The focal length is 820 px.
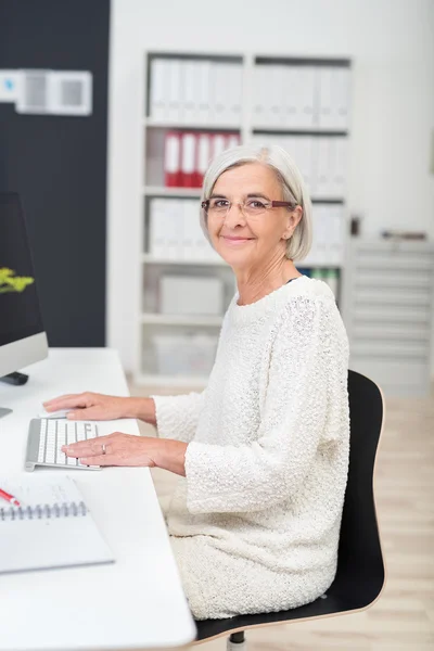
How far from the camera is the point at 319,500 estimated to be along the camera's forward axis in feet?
4.88

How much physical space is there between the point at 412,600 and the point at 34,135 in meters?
3.80

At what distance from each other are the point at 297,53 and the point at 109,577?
14.0 ft

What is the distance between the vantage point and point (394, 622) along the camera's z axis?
2.38m

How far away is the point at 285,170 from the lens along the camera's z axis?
5.11ft

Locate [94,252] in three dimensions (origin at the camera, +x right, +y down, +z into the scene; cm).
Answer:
(-79, -48, 534)

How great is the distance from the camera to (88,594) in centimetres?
101

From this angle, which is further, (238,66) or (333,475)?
(238,66)

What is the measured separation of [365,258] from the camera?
5008 mm

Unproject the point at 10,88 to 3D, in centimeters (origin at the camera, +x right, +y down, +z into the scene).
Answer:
(-129, -148, 511)

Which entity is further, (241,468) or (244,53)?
(244,53)

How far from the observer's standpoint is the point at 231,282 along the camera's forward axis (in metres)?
5.32

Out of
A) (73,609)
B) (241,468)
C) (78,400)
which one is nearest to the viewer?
(73,609)

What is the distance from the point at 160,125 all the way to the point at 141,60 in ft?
1.37

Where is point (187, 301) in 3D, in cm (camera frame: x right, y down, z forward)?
(-18, -15, 508)

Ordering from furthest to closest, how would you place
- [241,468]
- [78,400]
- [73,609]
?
[78,400], [241,468], [73,609]

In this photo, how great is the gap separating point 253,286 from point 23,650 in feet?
3.00

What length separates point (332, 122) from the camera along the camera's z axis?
4.93m

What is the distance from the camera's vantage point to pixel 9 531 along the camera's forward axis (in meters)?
1.15

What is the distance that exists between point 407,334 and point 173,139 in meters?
1.87

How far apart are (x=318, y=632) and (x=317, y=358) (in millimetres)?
1243

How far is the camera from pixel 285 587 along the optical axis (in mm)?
1441
